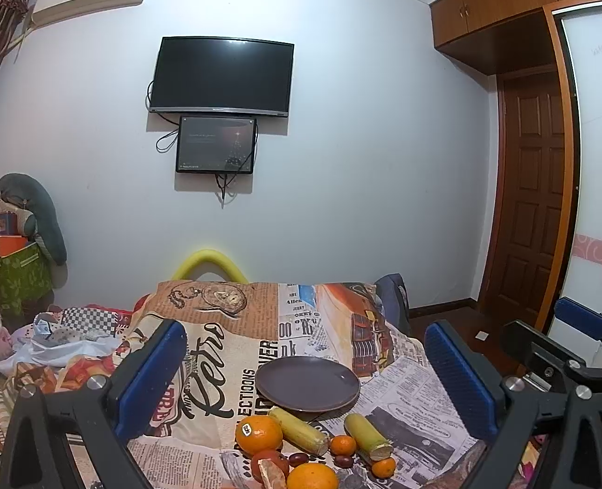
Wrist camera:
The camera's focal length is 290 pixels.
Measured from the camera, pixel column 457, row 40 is 135 cm away.
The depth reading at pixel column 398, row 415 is 41 cm.
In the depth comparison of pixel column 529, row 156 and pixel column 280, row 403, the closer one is pixel column 280, row 403.
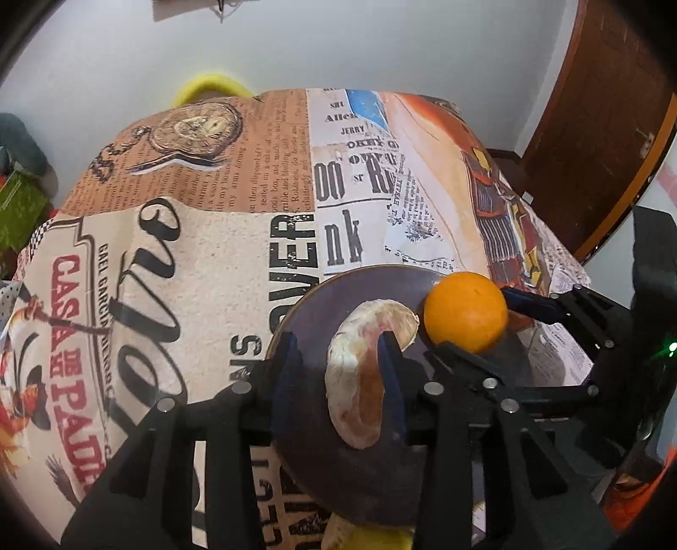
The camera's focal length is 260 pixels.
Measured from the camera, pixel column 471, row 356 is 13 cm away.
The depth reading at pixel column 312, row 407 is 14 cm.
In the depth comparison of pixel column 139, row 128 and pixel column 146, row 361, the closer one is pixel column 146, row 361.
